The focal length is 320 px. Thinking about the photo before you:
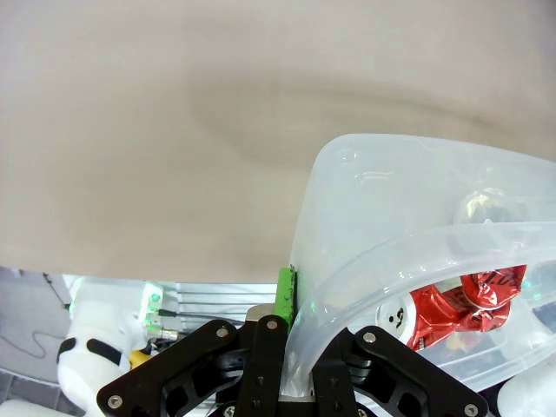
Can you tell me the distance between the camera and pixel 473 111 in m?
0.294

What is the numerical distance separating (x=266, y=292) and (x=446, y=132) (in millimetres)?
440

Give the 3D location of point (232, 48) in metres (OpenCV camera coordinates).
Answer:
(-0.039, -0.140, 0.241)

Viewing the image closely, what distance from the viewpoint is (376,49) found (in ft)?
0.830

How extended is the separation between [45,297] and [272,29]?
2033 mm

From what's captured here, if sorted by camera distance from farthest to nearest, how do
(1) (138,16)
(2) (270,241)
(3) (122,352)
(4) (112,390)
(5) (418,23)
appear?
(3) (122,352) → (2) (270,241) → (5) (418,23) → (1) (138,16) → (4) (112,390)

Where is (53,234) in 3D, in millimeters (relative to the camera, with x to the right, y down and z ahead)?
(-272, 25, 313)

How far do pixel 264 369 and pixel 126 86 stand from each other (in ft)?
0.852

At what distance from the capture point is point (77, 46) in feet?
0.702

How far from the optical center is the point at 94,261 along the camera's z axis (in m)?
0.341

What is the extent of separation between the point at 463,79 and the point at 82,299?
619 millimetres

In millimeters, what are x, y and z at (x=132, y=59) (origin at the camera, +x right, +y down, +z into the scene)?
(-127, -134, 232)

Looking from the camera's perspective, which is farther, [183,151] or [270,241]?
[270,241]

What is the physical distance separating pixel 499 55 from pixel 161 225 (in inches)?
16.76

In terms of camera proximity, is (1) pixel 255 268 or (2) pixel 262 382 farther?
(1) pixel 255 268

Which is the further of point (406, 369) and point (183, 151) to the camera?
point (183, 151)

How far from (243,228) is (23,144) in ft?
0.874

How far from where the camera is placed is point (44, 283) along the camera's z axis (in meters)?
1.462

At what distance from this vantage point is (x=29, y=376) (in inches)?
79.40

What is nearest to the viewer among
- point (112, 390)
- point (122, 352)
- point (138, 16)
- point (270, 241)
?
point (112, 390)

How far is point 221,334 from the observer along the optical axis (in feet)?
0.342

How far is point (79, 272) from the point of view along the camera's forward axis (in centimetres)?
34.8

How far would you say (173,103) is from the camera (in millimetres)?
260
